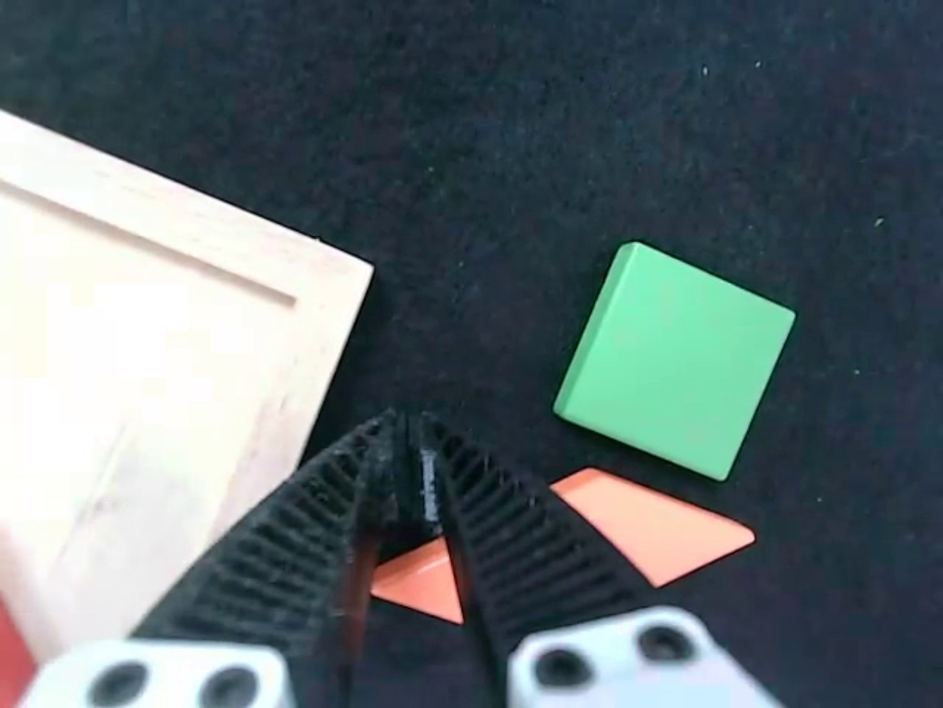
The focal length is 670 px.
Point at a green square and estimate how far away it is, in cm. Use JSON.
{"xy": [679, 347], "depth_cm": 12.7}
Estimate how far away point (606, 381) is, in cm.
12.6
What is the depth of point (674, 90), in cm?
13.2
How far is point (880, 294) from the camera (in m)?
0.141
